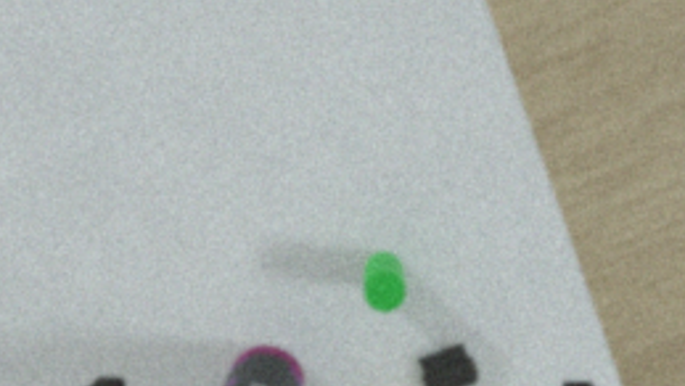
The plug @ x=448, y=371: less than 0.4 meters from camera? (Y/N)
N.
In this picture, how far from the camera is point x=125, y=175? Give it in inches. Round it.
19 inches.
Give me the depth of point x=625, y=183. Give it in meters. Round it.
1.24 meters.
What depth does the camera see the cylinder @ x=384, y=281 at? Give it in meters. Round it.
0.43 meters.
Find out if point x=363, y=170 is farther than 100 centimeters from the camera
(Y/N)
N.
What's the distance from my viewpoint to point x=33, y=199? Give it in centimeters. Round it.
48 centimeters.
